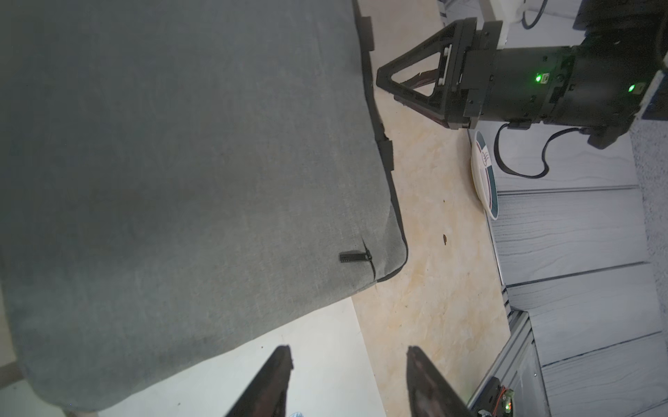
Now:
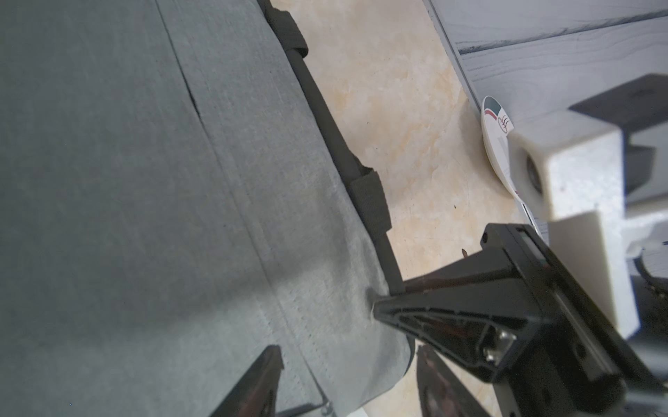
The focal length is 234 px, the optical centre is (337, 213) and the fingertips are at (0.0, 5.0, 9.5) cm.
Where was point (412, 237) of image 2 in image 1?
[411, 209]
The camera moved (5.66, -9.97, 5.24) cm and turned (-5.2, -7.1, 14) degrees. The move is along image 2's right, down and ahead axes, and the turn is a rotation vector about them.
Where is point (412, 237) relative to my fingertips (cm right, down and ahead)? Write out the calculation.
In image 1: (411, 209)
Lens distortion: small
With the camera's turn undone = (411, 209) rotated by (5.2, 7.1, -14) degrees = (439, 165)
Shift in y = 165 - 237 = -72 px
Pixels from centre = 165 - 213 = -48 px
Depth = (focal length * move down - pixels from centre * move ahead) / shift = (234 * (-9.97) - (-48) * 5.24) / (-72) = (-2332.98 - (-251.52)) / (-72) = -2081.46 / (-72) = 28.9 cm
Right of the camera: about 9.2 cm
Down from the camera: about 2.8 cm
Offset = (right, down, depth) - fingertips = (9.2, 2.8, 28.9) - (0.0, 5.0, 9.5) = (9.2, -2.2, 19.4) cm
Is that point where the fingertips would close? no
